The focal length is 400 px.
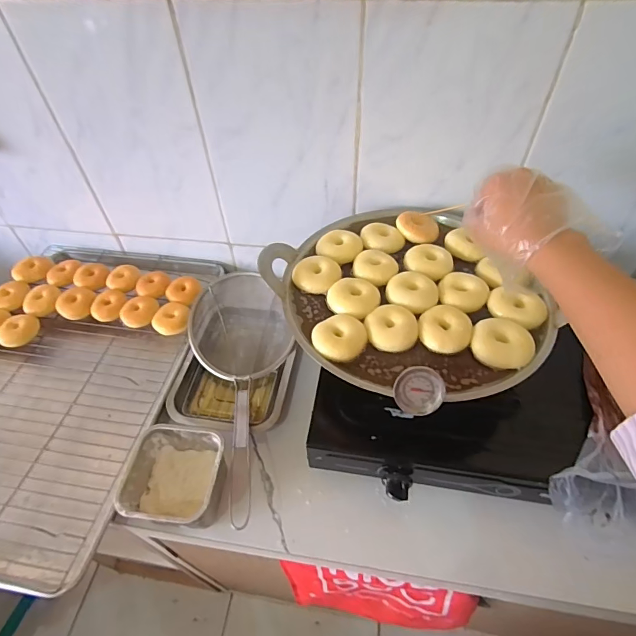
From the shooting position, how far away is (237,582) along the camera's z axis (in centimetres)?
109.3

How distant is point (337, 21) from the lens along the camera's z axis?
0.507 m

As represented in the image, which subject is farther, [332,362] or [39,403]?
[39,403]

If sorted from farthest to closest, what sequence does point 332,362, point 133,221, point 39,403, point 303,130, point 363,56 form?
1. point 133,221
2. point 39,403
3. point 303,130
4. point 363,56
5. point 332,362

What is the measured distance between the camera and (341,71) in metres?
0.549

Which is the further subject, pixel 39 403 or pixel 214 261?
pixel 214 261

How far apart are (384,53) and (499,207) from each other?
296 millimetres

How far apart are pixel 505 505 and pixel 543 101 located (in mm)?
551

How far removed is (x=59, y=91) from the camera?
2.049 ft

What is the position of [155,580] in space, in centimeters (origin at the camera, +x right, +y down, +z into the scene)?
(-44.7, 72.3, 110.9)

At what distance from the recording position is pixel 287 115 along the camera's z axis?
23.81 inches

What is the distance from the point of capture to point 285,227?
2.538 ft

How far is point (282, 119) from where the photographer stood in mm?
610

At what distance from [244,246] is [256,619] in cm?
96.1

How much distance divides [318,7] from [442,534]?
2.314ft

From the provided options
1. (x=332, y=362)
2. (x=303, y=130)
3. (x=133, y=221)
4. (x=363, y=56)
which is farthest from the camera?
(x=133, y=221)

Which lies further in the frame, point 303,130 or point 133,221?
point 133,221

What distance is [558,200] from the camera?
37.1 centimetres

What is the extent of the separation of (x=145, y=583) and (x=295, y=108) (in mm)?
1243

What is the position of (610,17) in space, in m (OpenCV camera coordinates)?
(0.340, -0.349, 0.469)

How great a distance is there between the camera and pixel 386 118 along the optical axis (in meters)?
0.590

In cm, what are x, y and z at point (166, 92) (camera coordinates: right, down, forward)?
(-22.8, -33.8, 60.6)

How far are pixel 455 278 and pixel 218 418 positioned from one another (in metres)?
0.425
